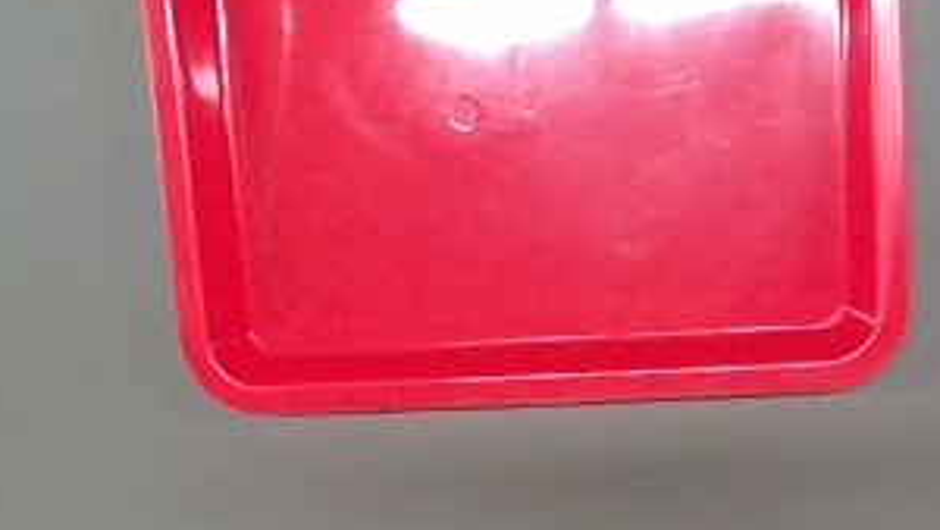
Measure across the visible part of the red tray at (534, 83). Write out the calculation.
True size ≈ 33.2 cm
Edge pixels: (158, 124), (902, 71)
Size in pixels = √((902 − 158)² + (124 − 71)²) = 746 px
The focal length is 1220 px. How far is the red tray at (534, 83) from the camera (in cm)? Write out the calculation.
Depth = focal length × true size / size in pixels = 1220 × 33.2 / 746 = 54.3 cm
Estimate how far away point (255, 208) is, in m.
0.577
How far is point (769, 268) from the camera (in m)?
0.558
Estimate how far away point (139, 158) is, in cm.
57.9
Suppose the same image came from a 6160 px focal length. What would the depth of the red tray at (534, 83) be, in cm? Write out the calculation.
Depth = focal length × true size / size in pixels = 6160 × 33.2 / 746 = 274.1 cm
